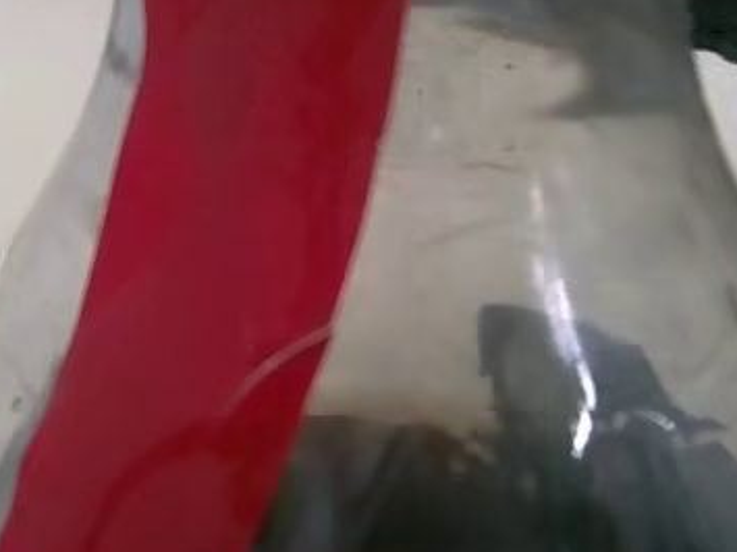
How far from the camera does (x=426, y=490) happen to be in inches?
4.22

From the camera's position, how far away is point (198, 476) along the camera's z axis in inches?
4.09

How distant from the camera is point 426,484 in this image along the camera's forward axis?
111 mm

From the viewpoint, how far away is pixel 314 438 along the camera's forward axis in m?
0.121

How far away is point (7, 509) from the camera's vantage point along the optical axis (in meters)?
0.093
